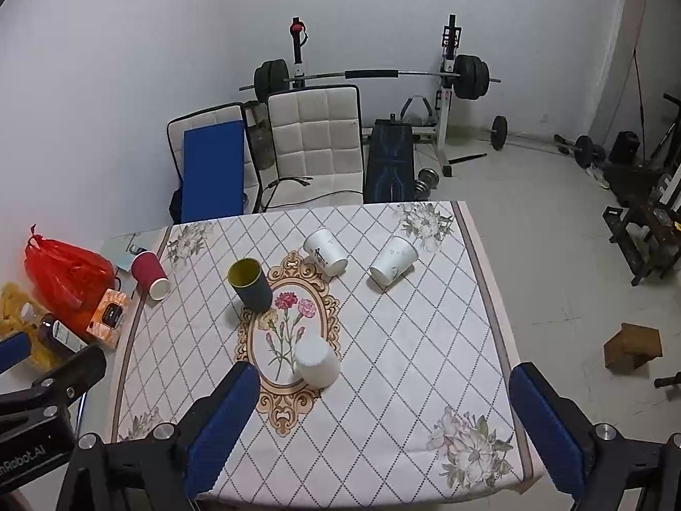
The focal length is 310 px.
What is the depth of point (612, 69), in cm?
175.8
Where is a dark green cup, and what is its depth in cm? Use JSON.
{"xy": [246, 276], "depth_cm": 60.2}
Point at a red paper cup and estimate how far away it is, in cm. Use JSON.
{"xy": [147, 269], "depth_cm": 61.6}
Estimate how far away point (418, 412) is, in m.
0.517
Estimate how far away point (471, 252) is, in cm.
73.9
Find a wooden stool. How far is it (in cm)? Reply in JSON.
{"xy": [635, 345], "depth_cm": 110.8}
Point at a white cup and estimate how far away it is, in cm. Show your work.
Pixel: (322, 244)
Edges: (312, 233), (342, 271)
Apparent size = √((342 − 312)² + (271 − 233)²) = 48 px
Actual size ≈ 10.7 cm
Depth = focal length × actual size ÷ apparent size = 310 × 10.7 ÷ 48 = 69.1 cm
